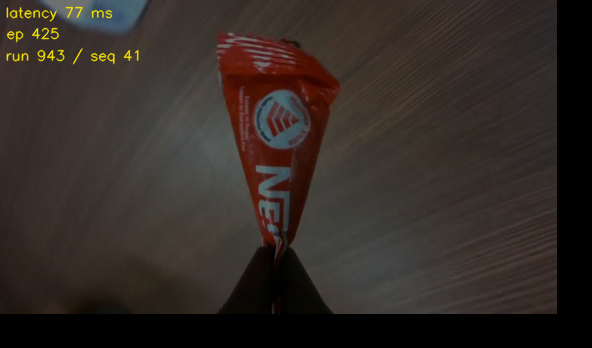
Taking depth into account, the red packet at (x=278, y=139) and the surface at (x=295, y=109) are 0.9 centimetres apart.
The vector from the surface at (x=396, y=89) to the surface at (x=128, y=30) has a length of 27.3 centimetres.
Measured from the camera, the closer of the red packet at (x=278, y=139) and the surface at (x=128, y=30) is the red packet at (x=278, y=139).
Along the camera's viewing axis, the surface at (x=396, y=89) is 22.1 centimetres out.
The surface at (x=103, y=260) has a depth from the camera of 46.2 centimetres.
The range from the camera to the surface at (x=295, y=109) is 7.8 centimetres.
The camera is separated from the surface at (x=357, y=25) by 21.6 centimetres.
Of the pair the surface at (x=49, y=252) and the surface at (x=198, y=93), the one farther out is the surface at (x=49, y=252).
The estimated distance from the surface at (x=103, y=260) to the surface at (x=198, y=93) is 35.8 centimetres.
